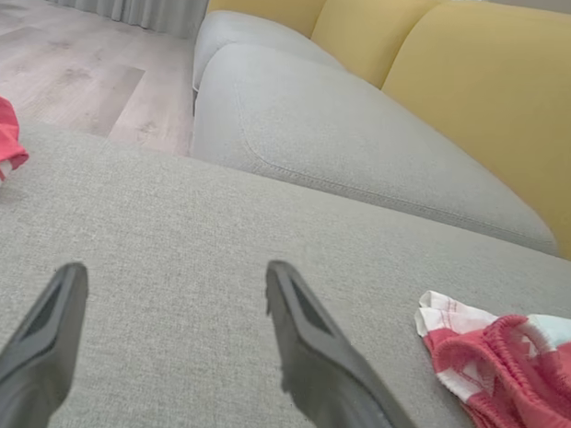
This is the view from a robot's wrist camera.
How far from the camera would you say the yellow backrest at pixel (x=553, y=120) is?
Answer:
That's 38.7 in.
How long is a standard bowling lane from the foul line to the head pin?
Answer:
It is 60 feet, or about 18.3 metres, from the foul line to the head pin.
Tell me the distance between the point at (x=470, y=380) and the point at (x=433, y=55).
Answer:
Estimated: 54.4 in.
distance from camera to the point at (x=248, y=70)?
Answer:
I'd estimate 44.6 in.
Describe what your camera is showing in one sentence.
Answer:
My two gripper fingers are over a grey upholstered surface with red and white cloths at the left and right edges, with grey padded cushions, yellow cushions and a wood-look floor behind.
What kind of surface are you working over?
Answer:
A grey fabric sofa seat, it seems.
Can you estimate how far the point at (x=248, y=70) is from the yellow backrest at pixel (x=553, y=120)?
Answer:
Around 24.8 in, point to point.
